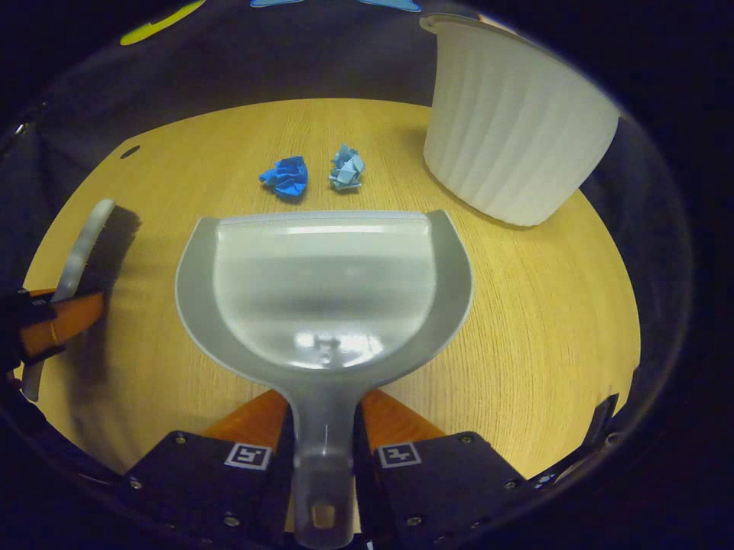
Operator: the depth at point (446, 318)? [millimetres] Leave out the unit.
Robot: 148
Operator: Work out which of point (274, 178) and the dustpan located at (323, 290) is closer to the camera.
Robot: dustpan located at (323, 290)
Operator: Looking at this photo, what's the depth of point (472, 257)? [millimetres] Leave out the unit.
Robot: 216
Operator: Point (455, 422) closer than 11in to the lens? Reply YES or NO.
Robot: YES
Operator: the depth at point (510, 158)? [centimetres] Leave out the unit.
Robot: 16.3
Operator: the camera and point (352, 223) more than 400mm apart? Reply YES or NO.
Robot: NO
